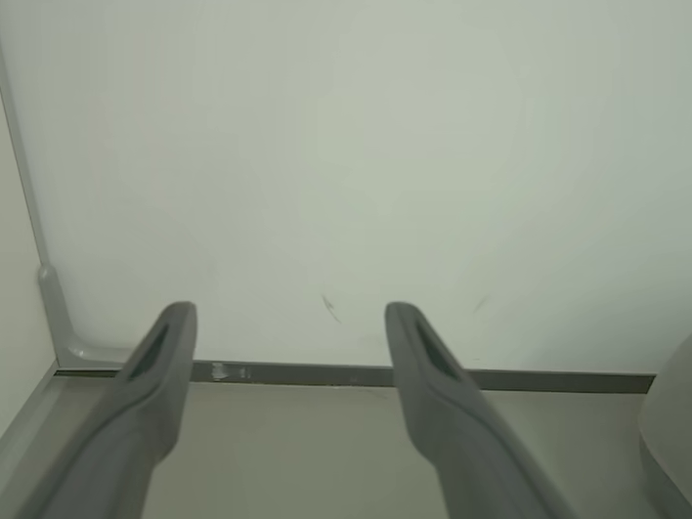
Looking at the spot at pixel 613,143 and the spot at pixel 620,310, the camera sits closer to the spot at pixel 613,143.
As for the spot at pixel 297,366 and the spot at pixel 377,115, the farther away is the spot at pixel 297,366.
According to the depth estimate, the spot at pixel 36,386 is 765 mm from the camera.
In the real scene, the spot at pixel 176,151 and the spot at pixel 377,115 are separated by 325 mm, point to point.
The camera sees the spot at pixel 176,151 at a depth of 752 mm.
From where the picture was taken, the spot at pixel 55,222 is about 785 mm away.
